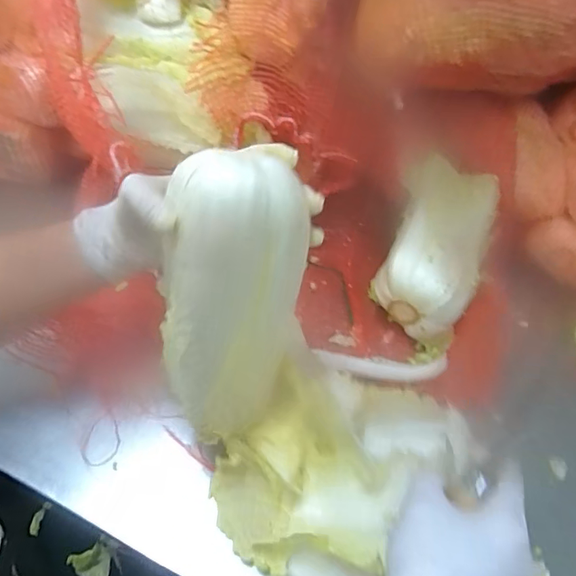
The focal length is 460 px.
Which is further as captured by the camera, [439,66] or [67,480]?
[439,66]

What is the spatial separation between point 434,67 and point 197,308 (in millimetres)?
324

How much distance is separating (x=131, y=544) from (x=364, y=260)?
38.7 centimetres

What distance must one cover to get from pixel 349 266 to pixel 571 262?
272mm

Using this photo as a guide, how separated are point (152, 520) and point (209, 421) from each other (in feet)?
0.330

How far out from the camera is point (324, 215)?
0.607 m

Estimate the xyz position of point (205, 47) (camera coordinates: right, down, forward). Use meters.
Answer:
(-0.091, -0.265, 0.506)

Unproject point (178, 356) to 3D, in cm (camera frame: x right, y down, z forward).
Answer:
(-7.4, 4.6, 30.8)

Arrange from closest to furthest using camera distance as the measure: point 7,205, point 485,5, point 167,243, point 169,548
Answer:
point 167,243
point 169,548
point 485,5
point 7,205

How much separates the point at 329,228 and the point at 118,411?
340 mm

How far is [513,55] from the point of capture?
425 mm

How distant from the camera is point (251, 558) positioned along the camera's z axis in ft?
1.121

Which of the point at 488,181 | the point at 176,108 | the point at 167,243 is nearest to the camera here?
the point at 167,243

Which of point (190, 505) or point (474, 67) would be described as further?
point (474, 67)

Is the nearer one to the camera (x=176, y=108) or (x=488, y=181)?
(x=176, y=108)

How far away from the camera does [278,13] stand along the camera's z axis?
1.658ft

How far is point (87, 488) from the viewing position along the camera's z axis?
37.5cm

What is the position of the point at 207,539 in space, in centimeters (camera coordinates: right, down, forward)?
(-6.5, 20.1, 36.6)

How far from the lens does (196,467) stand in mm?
398

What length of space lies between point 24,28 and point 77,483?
505mm

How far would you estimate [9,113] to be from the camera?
1.806 feet

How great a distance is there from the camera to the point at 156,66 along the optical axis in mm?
507

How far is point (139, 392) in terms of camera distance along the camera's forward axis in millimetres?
427
